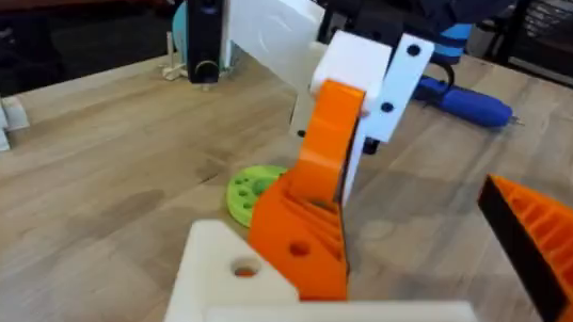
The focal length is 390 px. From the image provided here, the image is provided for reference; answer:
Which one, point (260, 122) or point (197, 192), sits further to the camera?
point (260, 122)

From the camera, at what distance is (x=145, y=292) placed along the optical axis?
324 mm

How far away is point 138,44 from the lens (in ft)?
9.968

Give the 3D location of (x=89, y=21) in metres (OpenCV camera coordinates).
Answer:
(-1.641, -1.159, 3.313)

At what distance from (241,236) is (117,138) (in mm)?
230

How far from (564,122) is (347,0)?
64.4 centimetres

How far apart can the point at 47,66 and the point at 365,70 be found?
1.574m

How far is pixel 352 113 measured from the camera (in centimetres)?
16.8

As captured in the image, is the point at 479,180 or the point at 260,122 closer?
the point at 479,180

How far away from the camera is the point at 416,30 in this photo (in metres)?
0.221

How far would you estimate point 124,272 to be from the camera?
13.35 inches

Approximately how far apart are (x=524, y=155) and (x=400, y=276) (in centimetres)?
34.4

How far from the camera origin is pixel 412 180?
0.488 metres

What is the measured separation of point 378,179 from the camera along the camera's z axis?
1.582 feet

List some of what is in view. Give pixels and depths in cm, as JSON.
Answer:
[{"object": "holder", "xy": [241, 187], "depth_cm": 41.4}]

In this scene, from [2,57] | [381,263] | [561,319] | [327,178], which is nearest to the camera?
[561,319]

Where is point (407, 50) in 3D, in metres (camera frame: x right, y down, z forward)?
(0.069, -0.063, 0.221)

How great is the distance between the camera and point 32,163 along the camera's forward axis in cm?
44.5
